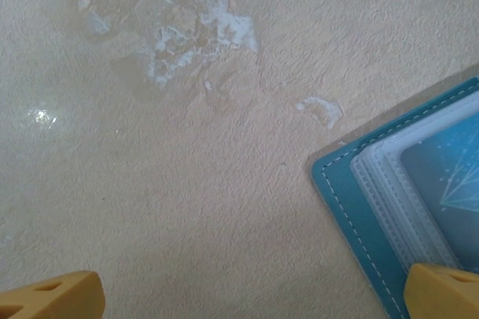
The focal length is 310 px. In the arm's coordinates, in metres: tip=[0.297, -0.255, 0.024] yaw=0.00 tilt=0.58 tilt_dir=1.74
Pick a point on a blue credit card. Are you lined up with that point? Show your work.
Blue credit card: at (453, 166)
Spot straight below the gripper: (254, 273)
Offset right in the image ≈ 0.059 m
Offset up in the image ≈ 0.034 m
Image right, in the arm's axes = (cos(yaw), sin(yaw)) = (cos(0.00), sin(0.00)) = (1.000, 0.000)
Image up, in the arm's axes = (-sin(yaw), cos(yaw)) = (0.000, 1.000)
Move = offset right × image right + offset up × image up = 0.059 × (1.000, 0.000) + 0.034 × (0.000, 1.000) = (0.059, 0.034) m
Target = tip + move = (0.297, -0.255) + (0.059, 0.034) = (0.356, -0.221) m
Distance to move = √(0.059² + 0.034²) = 0.068 m
Lined up (within 0.02 m)? 0.068 ≥ 0.02, so no
